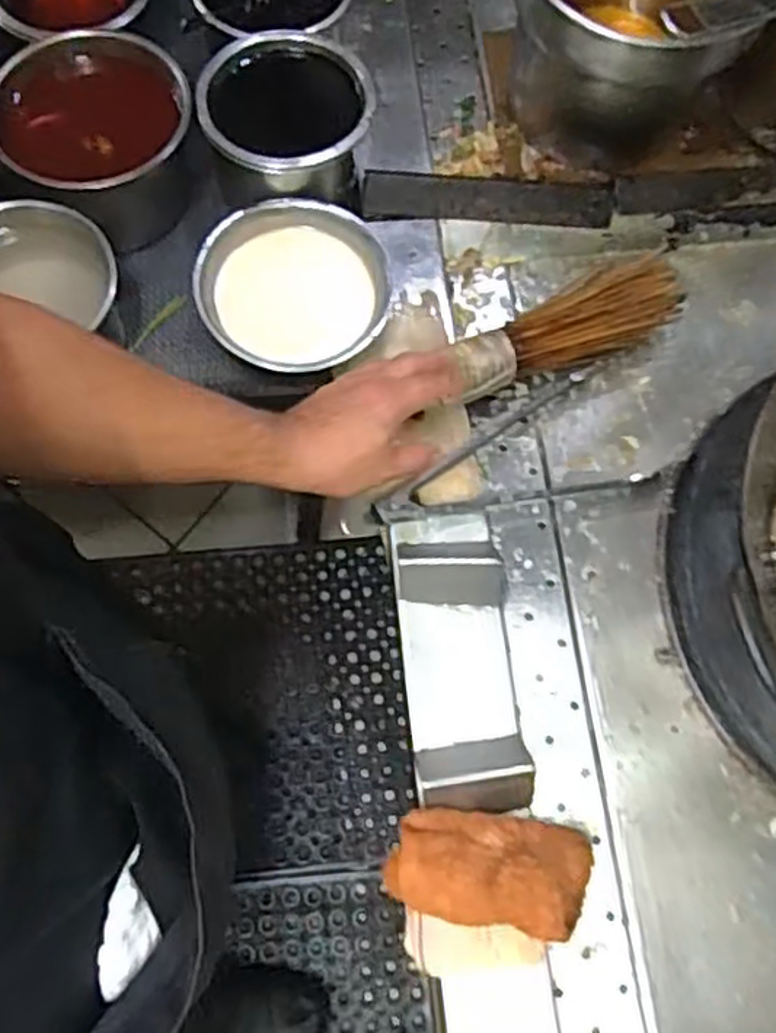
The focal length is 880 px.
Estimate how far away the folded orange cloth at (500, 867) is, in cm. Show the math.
Edges: (389, 852), (586, 892)
Actual size ≈ 13.8 cm
Size in pixels = sqrt((586 - 389)^2 + (892 - 852)^2) = 201 px
Distance from the camera = focal length * actual size / size in pixels = 880 * 13.8 / 201 = 60.4 cm
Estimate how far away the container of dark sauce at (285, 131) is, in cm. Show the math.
Edges: (194, 106), (375, 106)
Actual size ≈ 16.9 cm
Size in pixels = 375 - 194 = 181 px
Distance from the camera = focal length * actual size / size in pixels = 880 * 16.9 / 181 = 82.2 cm
